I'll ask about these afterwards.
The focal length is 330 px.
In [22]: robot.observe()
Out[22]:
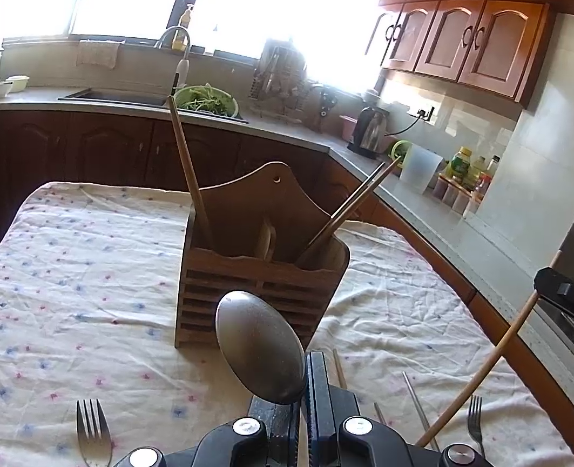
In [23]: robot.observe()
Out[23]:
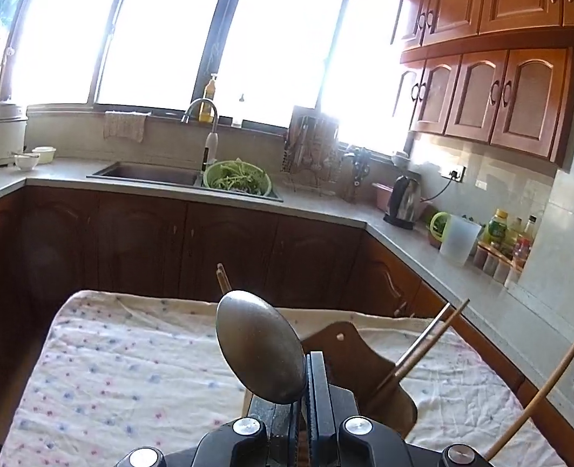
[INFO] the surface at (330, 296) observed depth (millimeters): 1424
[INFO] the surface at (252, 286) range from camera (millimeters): 1349
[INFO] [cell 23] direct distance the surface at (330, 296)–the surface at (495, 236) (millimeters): 765
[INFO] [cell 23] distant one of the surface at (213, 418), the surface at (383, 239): surface at (383, 239)
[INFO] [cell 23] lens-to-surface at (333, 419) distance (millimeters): 76
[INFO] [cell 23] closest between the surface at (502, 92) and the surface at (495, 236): surface at (502, 92)
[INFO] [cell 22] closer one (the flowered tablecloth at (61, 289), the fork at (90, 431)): fork
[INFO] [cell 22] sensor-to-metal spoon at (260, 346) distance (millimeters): 78
